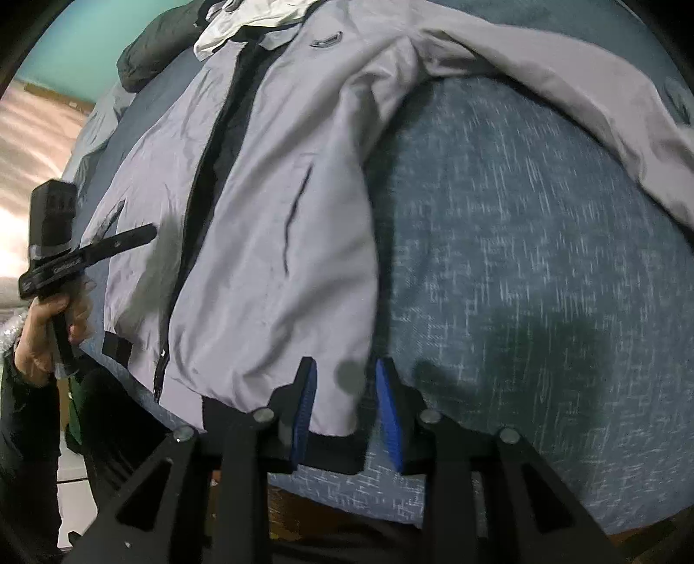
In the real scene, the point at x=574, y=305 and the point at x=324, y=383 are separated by 6.5 inches, point to point.
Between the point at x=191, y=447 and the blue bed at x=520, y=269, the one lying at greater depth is the blue bed at x=520, y=269.
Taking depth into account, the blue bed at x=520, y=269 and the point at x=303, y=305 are 5.4 inches apart.
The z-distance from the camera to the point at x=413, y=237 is 6.7 inches.
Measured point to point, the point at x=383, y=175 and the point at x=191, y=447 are 7.7 inches apart.
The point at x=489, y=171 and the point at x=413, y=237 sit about 3.2 inches from each other.
